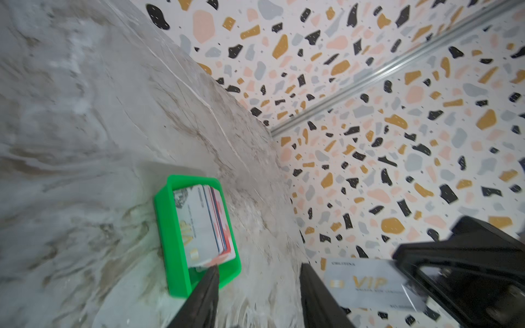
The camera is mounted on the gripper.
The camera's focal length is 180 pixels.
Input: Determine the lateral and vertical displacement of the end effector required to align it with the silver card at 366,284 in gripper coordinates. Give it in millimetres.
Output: You'd move 87 millimetres right and 56 millimetres down.
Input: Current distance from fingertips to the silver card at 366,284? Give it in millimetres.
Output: It measures 108 millimetres.
